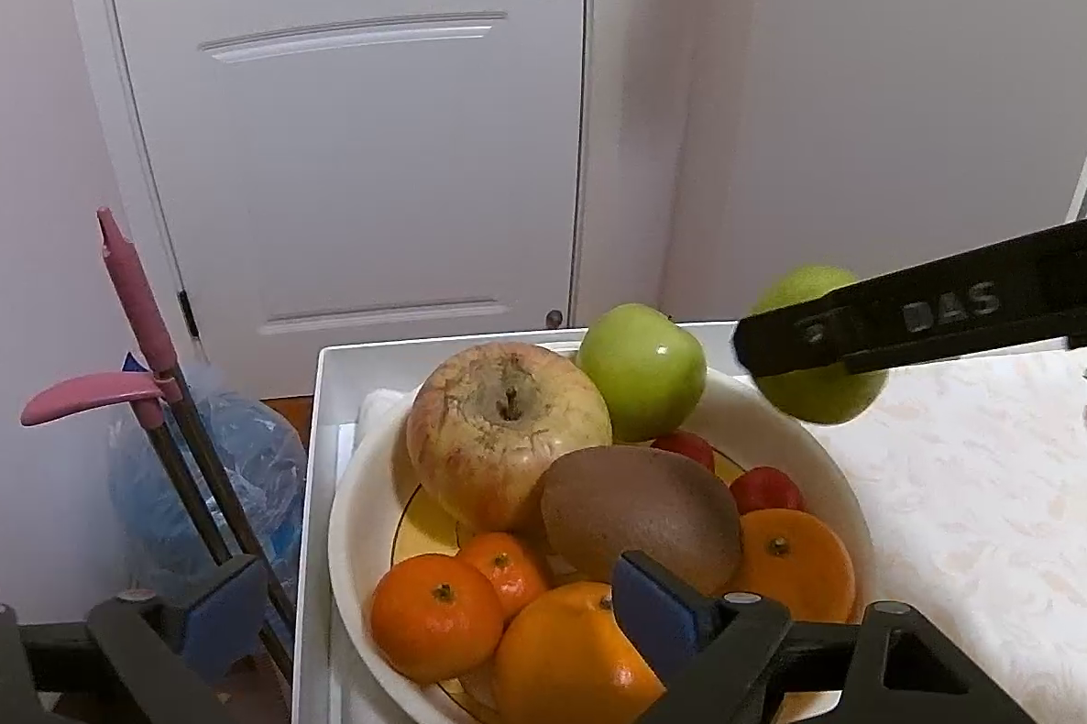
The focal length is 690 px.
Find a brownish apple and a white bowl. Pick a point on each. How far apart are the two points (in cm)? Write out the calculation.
Brownish apple: at (502, 409), depth ≈ 22.5 cm
White bowl: at (731, 417), depth ≈ 27.8 cm
Difference across the image ≈ 10.6 cm
Depth difference = 27.8 − 22.5 = 5.3 cm
Total distance = √(difference across the image² + depth difference²) = √(10.6² + 5.3²) = 11.9 cm
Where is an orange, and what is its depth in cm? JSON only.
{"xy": [797, 562], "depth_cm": 18.9}
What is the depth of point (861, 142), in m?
0.617
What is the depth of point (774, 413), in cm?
26.5
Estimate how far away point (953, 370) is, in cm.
32.7
